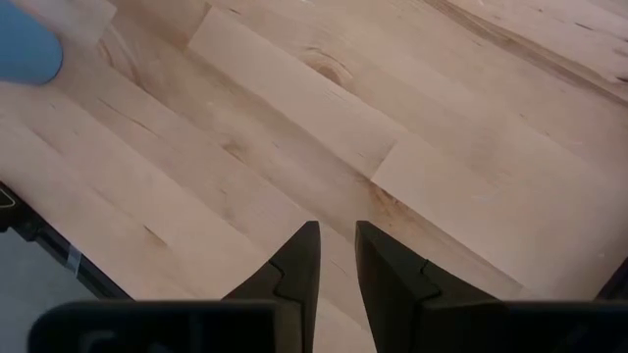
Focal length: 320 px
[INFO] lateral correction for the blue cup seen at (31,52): left
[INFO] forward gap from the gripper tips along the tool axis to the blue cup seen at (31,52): 187 mm
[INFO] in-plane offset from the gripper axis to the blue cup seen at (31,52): 245 mm to the left, then 62 mm up
